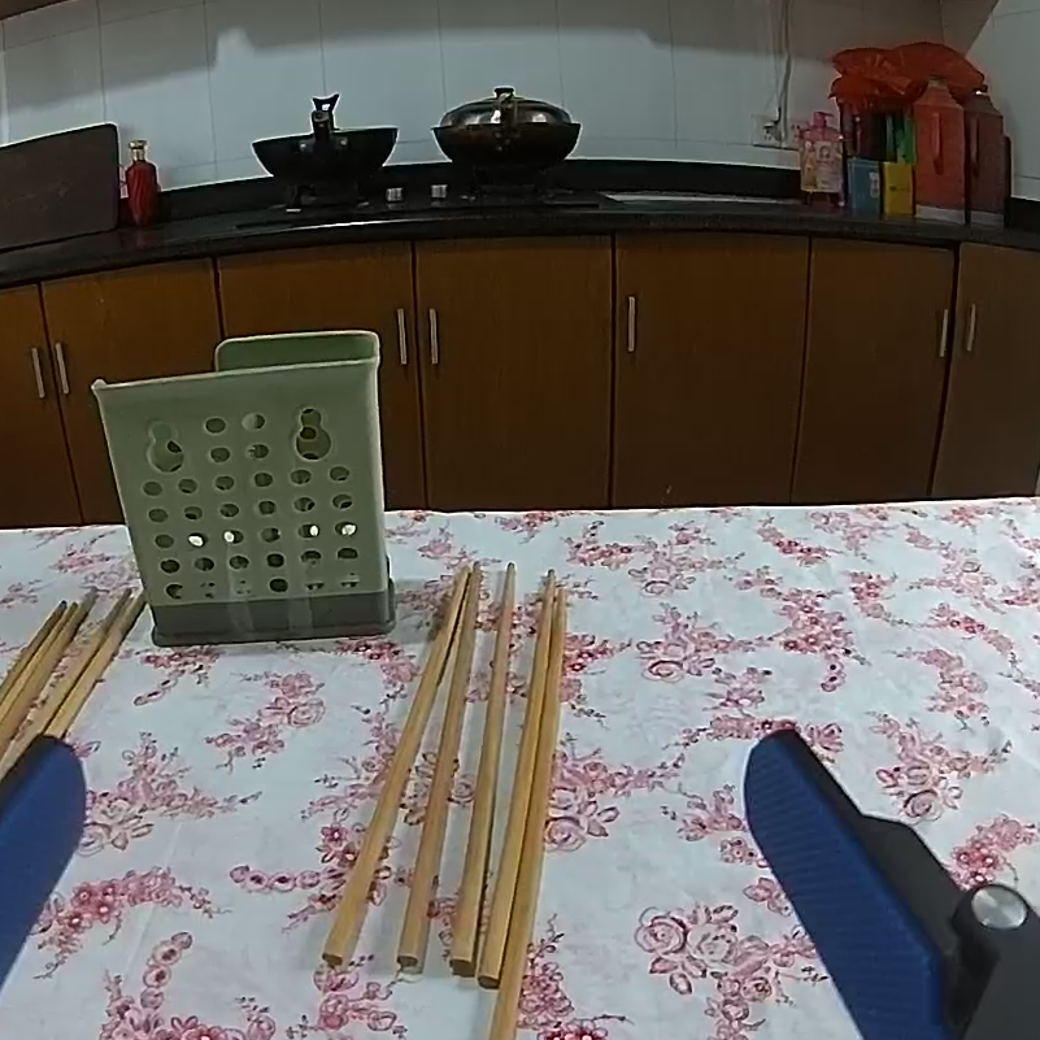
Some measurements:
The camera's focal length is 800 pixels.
1. If every pixel's y were replaced by height minus y, which side would the basket at (251, 469) land on, left or right?
Options: right | left
left
2. Suppose a toy car drives from the basket at (251, 469) straight to the photo's right side. Does it have to cross the middle of the photo?
Options: no | yes
yes
